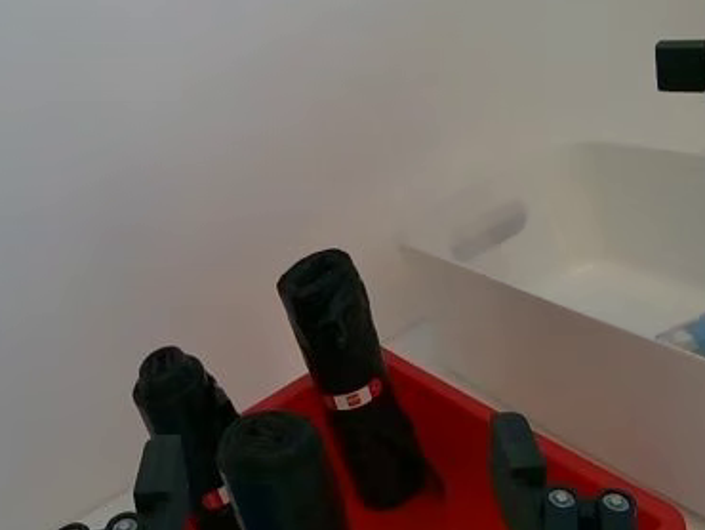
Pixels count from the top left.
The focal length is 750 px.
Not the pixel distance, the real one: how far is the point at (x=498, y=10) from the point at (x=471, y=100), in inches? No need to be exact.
3
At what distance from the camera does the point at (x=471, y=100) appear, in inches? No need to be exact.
25
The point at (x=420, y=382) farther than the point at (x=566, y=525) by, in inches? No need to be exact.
12
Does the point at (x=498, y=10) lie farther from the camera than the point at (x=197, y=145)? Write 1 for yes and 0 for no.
1
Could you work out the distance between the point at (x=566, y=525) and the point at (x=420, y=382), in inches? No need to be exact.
12
